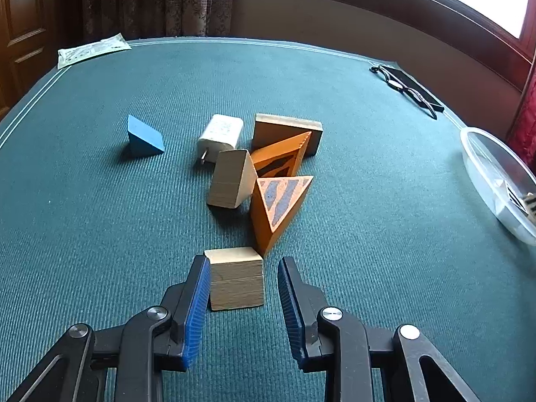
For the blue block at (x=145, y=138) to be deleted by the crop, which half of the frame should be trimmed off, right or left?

left

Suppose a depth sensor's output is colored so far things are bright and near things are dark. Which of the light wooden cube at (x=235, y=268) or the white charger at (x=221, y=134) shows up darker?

the light wooden cube

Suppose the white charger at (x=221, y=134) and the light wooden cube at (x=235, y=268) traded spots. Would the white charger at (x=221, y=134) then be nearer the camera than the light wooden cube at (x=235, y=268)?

yes

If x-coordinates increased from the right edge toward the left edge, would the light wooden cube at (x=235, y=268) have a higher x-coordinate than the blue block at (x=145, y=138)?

no

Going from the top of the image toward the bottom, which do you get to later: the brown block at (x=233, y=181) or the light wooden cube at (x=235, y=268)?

the light wooden cube

